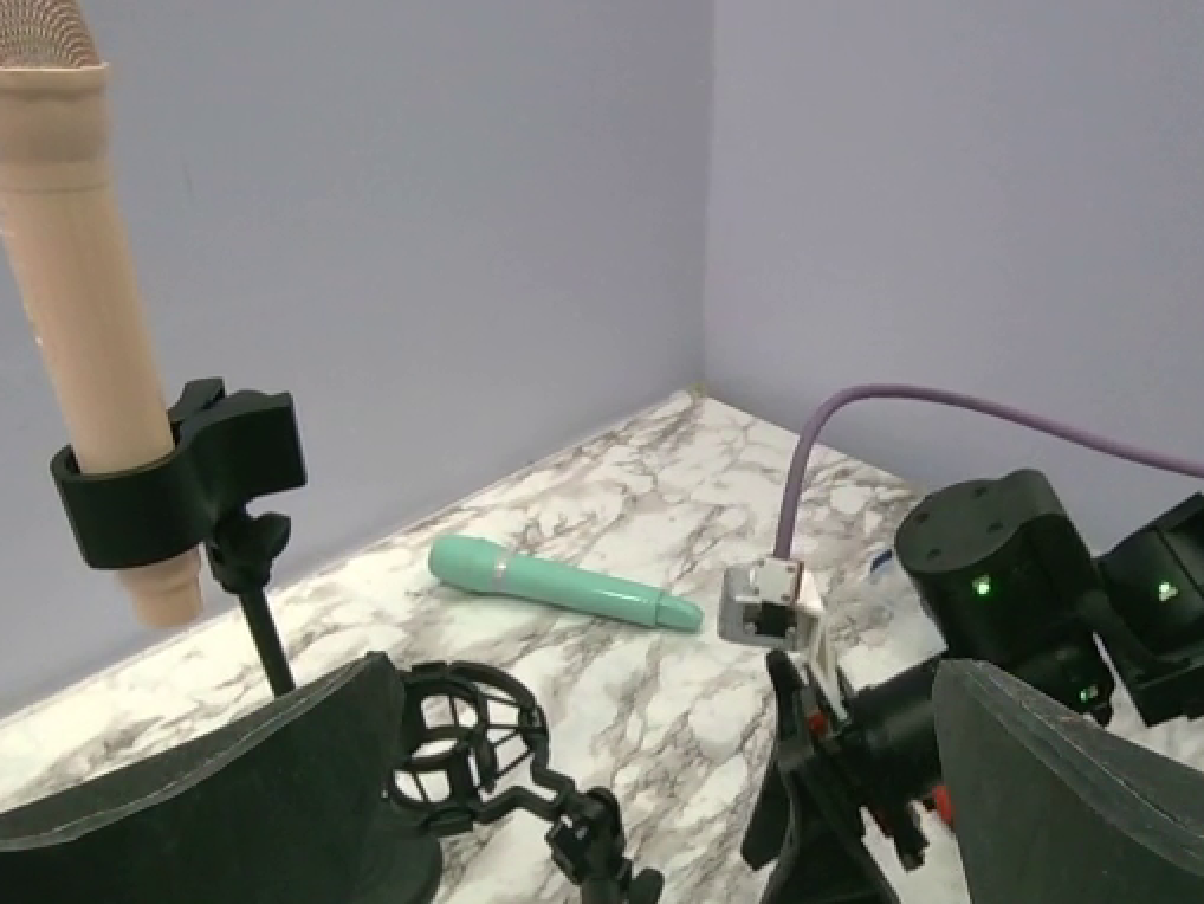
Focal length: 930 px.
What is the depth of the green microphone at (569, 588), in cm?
78.0
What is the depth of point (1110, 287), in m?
0.783
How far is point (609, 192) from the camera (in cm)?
90.3
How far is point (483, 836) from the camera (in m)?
0.594
